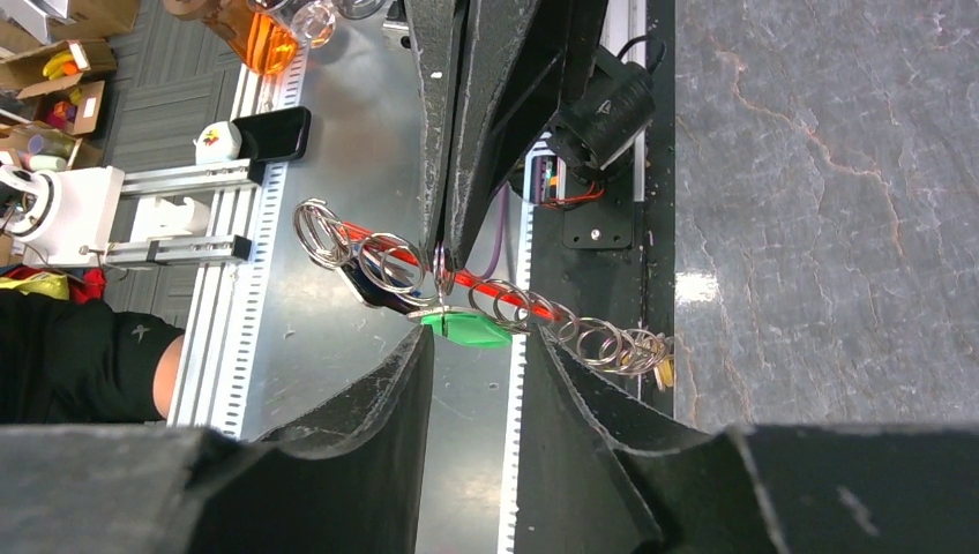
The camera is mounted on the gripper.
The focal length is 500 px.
- Point to the green-headed key, then give the depth in cm.
- (x=468, y=329), 17.0 cm
